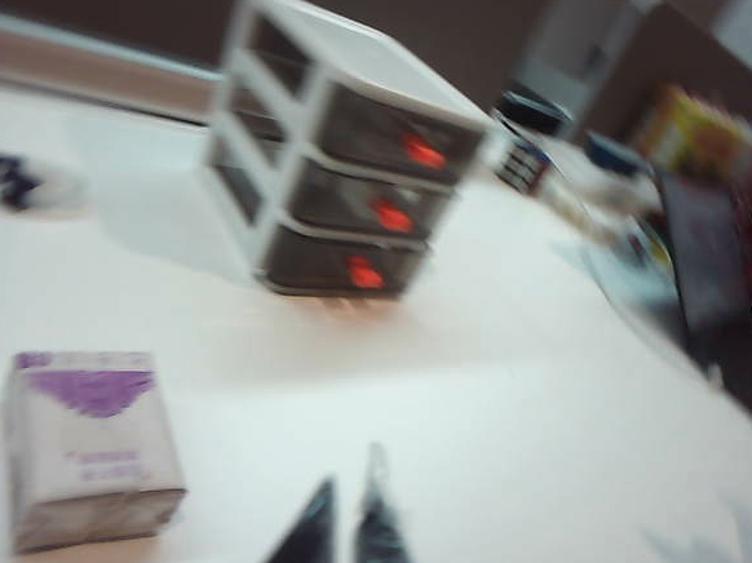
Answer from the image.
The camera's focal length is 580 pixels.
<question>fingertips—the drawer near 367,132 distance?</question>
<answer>The drawer near 367,132 is 29.8 cm away.</answer>
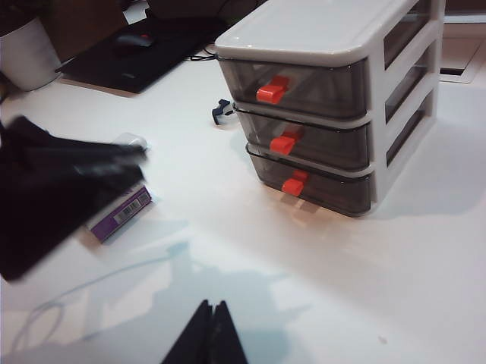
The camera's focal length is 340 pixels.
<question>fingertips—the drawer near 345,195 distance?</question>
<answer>The drawer near 345,195 is 23.0 cm away.</answer>
